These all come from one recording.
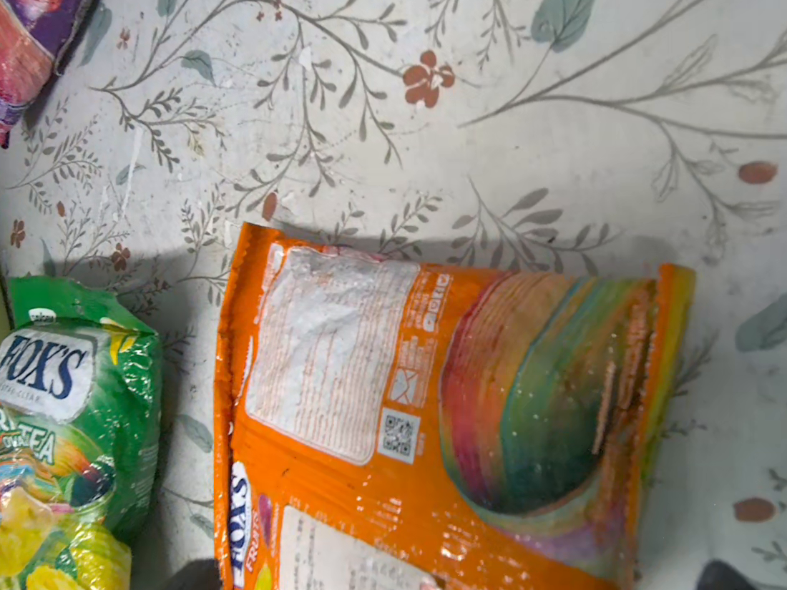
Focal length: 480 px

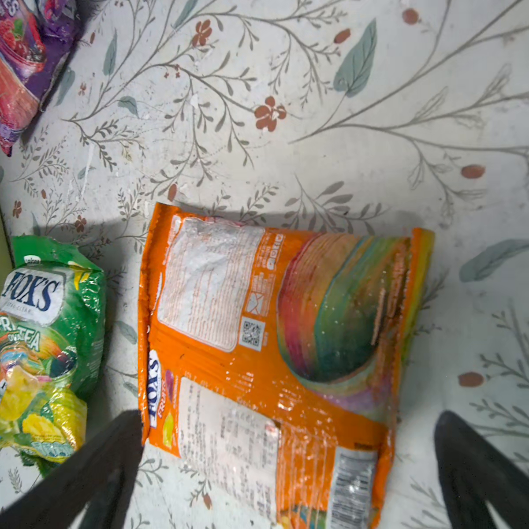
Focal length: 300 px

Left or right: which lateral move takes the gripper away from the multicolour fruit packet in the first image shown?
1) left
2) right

2

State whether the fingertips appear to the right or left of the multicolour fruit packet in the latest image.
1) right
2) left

1

